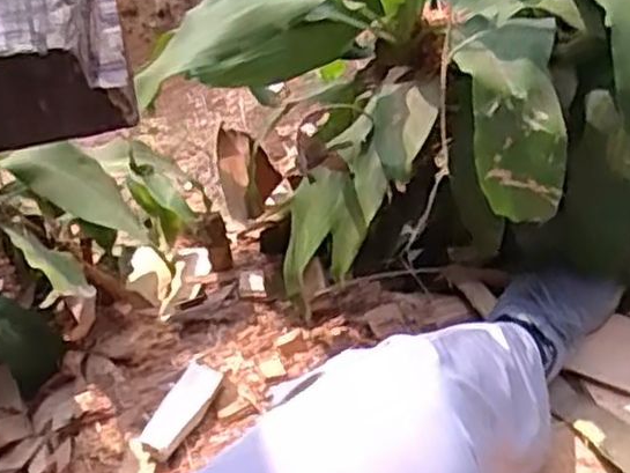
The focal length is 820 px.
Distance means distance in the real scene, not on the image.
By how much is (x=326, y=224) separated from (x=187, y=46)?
291mm

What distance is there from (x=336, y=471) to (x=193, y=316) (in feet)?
2.058

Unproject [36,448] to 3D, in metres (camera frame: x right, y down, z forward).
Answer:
(-0.325, 0.247, 0.947)

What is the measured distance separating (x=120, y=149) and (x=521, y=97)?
1.564 ft

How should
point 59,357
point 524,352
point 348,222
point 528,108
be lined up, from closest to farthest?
point 528,108 → point 524,352 → point 348,222 → point 59,357

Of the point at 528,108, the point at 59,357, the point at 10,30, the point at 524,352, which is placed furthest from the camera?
the point at 59,357

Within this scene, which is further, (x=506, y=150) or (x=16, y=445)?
(x=16, y=445)

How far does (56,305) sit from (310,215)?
1.299 ft

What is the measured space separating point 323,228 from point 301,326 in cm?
16.1

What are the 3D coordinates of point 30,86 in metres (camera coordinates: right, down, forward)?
(-0.064, -0.034, 0.181)

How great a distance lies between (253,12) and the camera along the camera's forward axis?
721 millimetres

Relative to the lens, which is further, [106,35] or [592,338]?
[592,338]

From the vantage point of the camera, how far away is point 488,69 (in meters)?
0.698

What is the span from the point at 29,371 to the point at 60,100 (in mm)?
914

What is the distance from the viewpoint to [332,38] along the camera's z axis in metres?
0.908

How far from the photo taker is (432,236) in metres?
1.141

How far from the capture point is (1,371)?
3.518 feet

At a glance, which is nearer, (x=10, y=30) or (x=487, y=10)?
(x=10, y=30)

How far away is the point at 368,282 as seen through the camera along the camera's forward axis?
1.040 metres

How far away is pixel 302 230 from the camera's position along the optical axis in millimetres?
924

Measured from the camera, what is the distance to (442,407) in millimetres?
481

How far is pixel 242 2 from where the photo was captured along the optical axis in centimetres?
72.9

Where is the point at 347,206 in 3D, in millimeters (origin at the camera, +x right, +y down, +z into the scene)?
(35, -33, 893)
